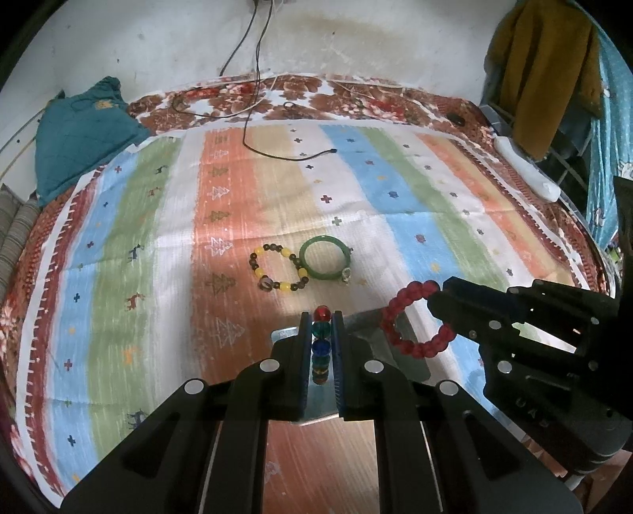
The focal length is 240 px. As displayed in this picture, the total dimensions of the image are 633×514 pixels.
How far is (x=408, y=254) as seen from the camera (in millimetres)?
373

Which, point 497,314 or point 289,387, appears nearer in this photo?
point 289,387

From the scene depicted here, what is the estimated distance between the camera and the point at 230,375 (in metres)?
0.228

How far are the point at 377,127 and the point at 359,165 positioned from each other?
282mm

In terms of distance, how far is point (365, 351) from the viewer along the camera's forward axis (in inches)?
3.43

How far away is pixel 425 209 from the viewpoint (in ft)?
1.474

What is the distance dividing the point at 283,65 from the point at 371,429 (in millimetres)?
1082

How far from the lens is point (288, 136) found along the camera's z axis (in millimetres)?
550

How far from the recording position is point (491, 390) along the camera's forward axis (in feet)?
0.227

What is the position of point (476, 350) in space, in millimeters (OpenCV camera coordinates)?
(225, 130, 282)

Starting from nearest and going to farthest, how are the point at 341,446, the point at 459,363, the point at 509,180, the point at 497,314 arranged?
the point at 497,314
the point at 341,446
the point at 459,363
the point at 509,180

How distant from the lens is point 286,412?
6.6cm

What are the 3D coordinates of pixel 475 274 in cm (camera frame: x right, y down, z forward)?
(27.7, 2.5, 37.3)

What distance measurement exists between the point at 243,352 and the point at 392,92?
3.488 feet

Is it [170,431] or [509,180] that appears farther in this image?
[509,180]

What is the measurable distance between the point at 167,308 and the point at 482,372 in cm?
43.3

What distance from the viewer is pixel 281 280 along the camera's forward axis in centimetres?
31.9
